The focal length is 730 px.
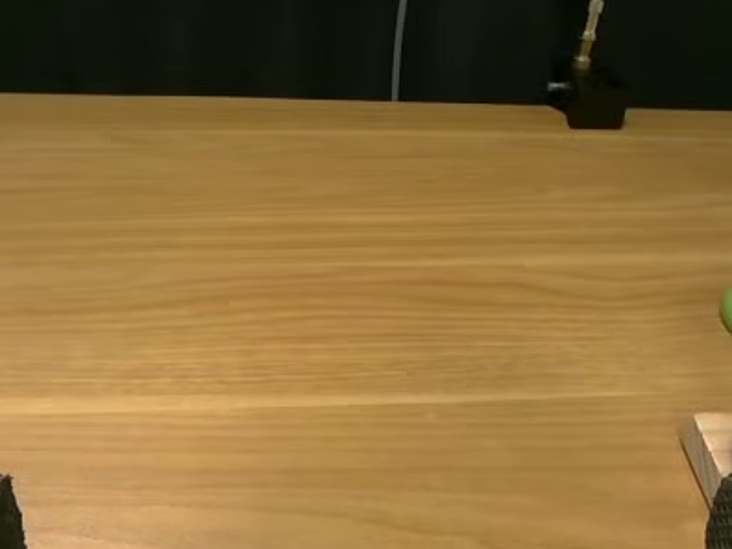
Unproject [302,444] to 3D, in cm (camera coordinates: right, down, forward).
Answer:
(-2.6, 7.0, 29.6)

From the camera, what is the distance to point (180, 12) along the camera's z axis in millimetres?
625

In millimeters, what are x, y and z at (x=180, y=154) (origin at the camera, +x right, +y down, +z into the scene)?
(-130, -84, 504)

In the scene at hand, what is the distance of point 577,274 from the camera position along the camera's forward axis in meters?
0.41

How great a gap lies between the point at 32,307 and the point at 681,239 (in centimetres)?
37.9

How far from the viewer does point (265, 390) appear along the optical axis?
0.32m

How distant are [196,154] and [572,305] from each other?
10.87 inches

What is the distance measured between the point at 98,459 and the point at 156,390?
0.137 feet

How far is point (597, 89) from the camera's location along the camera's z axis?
0.58 m

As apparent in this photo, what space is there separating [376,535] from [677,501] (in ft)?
0.40

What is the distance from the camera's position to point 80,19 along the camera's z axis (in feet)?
2.03

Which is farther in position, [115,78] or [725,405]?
[115,78]

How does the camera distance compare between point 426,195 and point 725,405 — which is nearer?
point 725,405

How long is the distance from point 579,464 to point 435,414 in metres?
0.06

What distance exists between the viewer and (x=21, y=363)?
32.3cm

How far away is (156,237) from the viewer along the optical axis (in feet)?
1.36

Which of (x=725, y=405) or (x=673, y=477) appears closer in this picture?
(x=673, y=477)

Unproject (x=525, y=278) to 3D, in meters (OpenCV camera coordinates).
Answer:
(0.090, 0.002, 0.408)

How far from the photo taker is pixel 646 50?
715mm

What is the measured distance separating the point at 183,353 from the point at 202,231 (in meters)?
0.11

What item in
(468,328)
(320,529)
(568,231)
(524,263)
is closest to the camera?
(320,529)

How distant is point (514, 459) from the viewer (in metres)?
0.30

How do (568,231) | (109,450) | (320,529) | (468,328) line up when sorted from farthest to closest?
1. (568,231)
2. (468,328)
3. (109,450)
4. (320,529)
